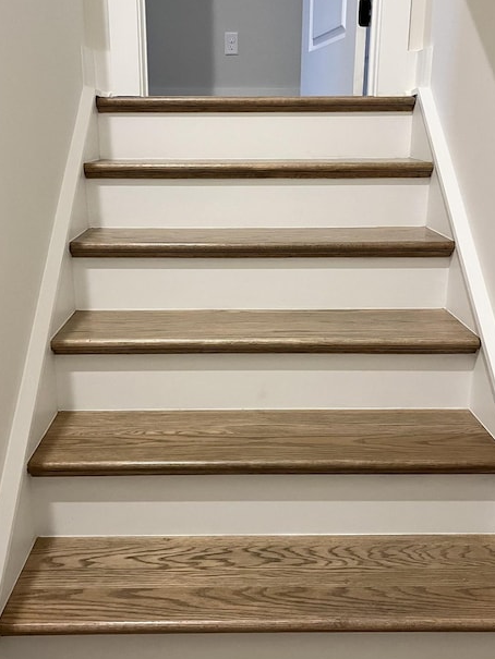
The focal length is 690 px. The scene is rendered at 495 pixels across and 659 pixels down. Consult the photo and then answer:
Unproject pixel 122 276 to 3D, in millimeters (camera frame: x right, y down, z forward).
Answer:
(-307, -131, 1701)

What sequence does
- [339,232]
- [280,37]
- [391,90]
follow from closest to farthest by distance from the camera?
[339,232], [391,90], [280,37]

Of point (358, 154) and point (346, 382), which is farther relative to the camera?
point (358, 154)

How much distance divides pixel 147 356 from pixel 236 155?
2.67 feet

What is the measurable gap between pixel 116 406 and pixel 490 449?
80 centimetres

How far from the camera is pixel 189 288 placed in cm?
170

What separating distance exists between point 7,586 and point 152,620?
0.26m

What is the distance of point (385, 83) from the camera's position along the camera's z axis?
2.17 meters

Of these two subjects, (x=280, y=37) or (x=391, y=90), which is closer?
(x=391, y=90)

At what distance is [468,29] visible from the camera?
1676mm

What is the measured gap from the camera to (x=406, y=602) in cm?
120

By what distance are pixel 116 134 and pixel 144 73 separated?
312 mm

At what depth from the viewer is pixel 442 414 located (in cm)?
154

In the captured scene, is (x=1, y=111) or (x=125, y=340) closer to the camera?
(x=1, y=111)

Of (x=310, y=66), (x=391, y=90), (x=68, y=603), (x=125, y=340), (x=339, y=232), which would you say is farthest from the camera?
(x=310, y=66)

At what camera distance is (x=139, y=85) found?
223 centimetres

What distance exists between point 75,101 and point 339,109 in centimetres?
76

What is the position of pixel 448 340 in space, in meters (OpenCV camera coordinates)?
(0.43, 0.02, 1.50)

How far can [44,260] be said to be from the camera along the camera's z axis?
60.1 inches

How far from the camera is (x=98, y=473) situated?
4.35ft

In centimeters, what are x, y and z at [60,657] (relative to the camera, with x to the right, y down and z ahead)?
(-32, 56, 120)

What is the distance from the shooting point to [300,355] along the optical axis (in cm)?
152

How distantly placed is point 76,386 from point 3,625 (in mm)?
537
